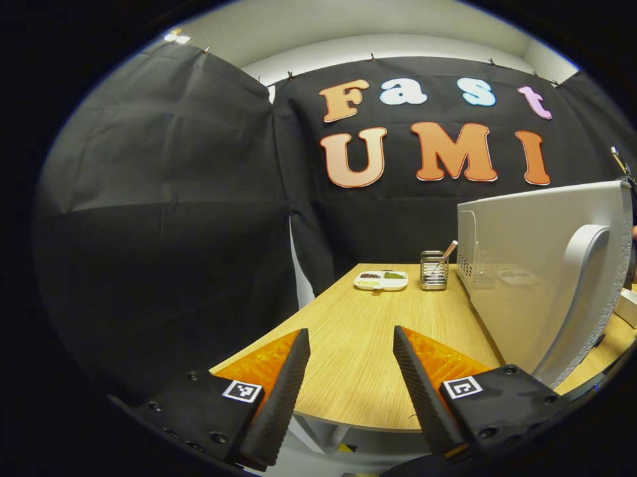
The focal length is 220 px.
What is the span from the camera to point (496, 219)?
245mm

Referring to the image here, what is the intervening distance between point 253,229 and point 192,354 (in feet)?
1.975

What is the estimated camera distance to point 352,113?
2.876 feet

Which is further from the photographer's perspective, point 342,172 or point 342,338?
point 342,172

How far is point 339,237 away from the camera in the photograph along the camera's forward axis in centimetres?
105.1

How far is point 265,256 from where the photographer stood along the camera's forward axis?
89.7 cm

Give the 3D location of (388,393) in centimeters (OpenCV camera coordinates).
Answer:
(7.3, 20.5, 17.2)

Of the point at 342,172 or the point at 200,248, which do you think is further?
the point at 342,172

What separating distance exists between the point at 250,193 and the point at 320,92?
79.0 centimetres

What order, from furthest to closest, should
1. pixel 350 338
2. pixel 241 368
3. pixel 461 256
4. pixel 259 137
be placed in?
pixel 259 137 > pixel 461 256 > pixel 350 338 > pixel 241 368

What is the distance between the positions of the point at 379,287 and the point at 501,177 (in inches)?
29.84

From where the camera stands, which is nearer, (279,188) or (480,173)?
(480,173)

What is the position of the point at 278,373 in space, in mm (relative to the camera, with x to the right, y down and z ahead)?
(-23, 77, 85)

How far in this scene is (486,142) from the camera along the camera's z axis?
2.041 ft

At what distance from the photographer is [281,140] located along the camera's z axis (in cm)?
103.0

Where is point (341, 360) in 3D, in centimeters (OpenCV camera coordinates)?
(2.8, 19.9, 25.9)

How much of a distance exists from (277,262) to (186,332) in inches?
21.71

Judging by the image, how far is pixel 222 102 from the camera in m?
0.711

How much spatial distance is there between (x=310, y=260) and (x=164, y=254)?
0.737 m

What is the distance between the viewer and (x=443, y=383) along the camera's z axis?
0.190 ft

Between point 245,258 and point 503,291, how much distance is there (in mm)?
809

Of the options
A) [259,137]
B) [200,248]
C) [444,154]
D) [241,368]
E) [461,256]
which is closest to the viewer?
[241,368]

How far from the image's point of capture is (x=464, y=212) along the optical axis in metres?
0.461
